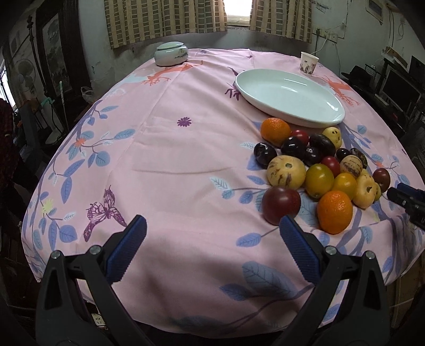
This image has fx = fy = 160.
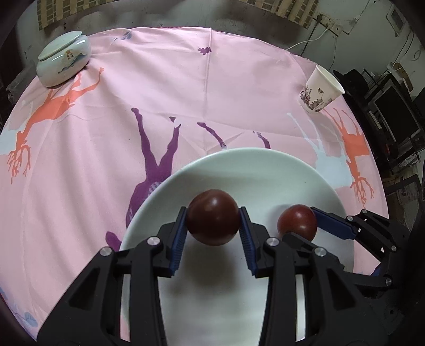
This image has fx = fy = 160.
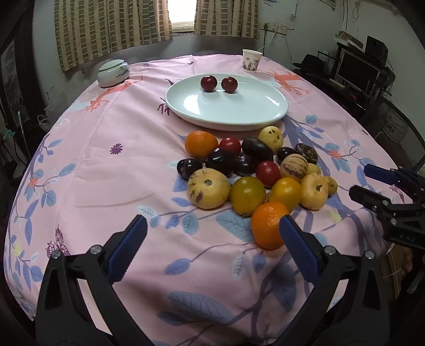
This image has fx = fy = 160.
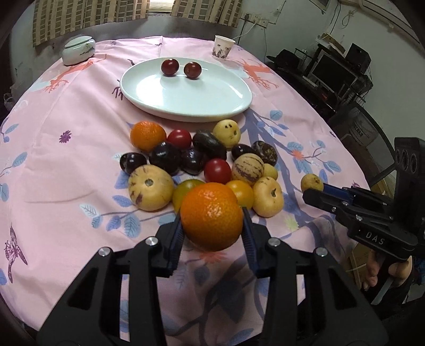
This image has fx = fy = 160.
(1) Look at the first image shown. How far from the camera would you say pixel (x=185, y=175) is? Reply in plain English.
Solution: That's 19.9 centimeters.
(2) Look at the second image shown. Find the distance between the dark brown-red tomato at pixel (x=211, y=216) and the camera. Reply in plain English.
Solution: Roughly 9.7 centimeters from the viewpoint.
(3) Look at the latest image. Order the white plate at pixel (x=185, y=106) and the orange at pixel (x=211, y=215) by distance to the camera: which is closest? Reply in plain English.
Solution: The orange is closest.
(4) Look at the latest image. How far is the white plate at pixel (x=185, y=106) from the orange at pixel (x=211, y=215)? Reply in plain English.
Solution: Close to 22.0 centimeters.
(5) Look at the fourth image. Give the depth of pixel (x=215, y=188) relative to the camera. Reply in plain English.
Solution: Around 10.6 centimeters.
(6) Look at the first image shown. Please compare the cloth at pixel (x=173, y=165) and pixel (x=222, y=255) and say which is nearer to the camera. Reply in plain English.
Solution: Closer: pixel (x=222, y=255)
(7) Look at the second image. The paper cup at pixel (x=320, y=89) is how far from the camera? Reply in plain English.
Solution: Close to 21.3 centimeters.
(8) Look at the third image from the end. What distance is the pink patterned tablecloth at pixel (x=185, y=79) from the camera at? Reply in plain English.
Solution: Approximately 22.8 centimeters.
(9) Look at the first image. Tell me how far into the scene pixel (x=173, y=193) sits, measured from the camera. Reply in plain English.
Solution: 18.3 centimeters.
